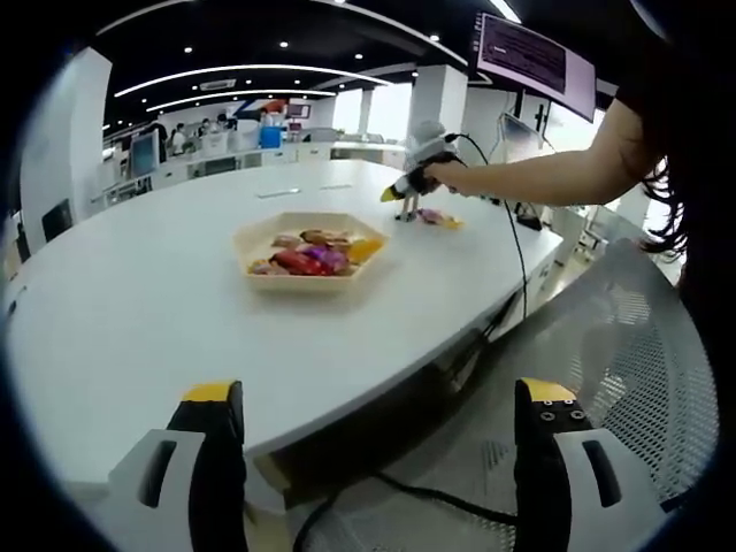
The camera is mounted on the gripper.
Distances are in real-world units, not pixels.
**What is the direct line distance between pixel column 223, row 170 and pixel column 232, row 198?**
294.4 centimetres

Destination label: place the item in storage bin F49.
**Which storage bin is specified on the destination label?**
The destination label specifies storage bin F49.

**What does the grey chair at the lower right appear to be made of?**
It appears to be made of perforated metal or a similar mesh material.

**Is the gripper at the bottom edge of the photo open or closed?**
Open

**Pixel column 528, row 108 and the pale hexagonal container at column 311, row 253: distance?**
525.6 centimetres

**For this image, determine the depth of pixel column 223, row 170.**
259.3 centimetres

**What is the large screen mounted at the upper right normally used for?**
Displaying visual information

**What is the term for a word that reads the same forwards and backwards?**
Such a word is called a palindrome.

